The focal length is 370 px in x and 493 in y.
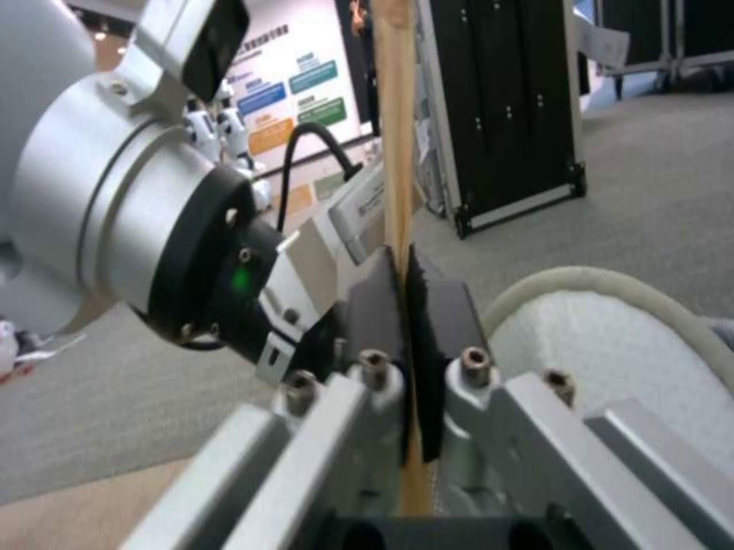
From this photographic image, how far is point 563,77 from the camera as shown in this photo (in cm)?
117.4

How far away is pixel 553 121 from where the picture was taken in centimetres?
123.1

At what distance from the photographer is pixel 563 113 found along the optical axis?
4.000 feet

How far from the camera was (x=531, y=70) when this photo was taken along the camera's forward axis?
1.188 meters
